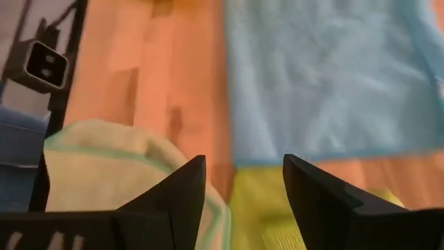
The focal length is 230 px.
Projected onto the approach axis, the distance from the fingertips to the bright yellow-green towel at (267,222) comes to 5.1 centimetres.
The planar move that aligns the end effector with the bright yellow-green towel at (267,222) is 2.4 centimetres right and 8.5 centimetres down.
